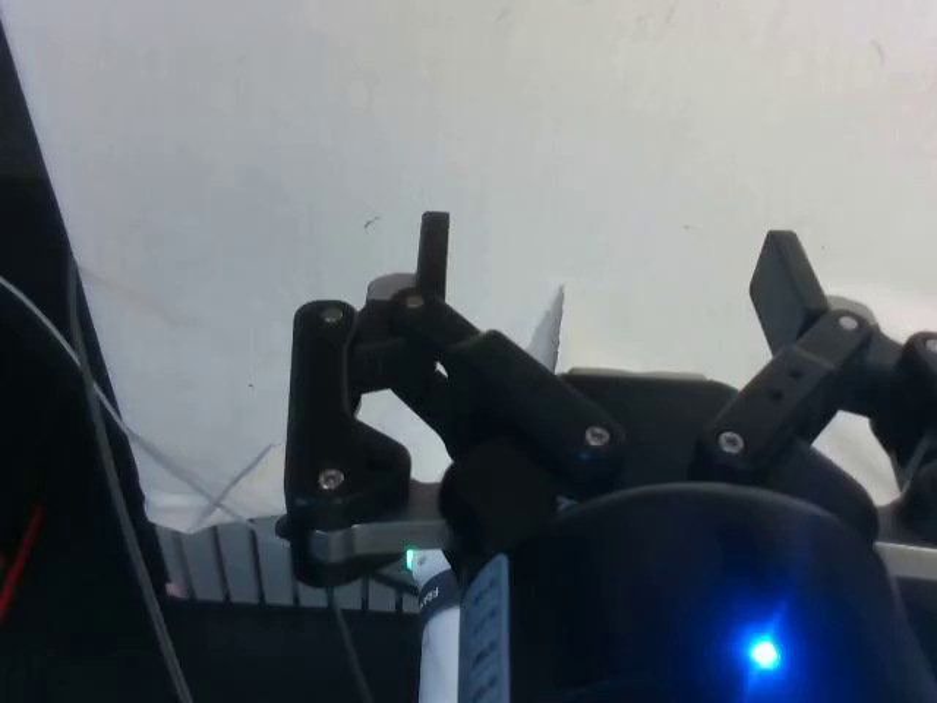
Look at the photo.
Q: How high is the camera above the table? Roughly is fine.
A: Around 522 millimeters
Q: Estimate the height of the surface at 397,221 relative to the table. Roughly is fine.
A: Around 0 millimeters
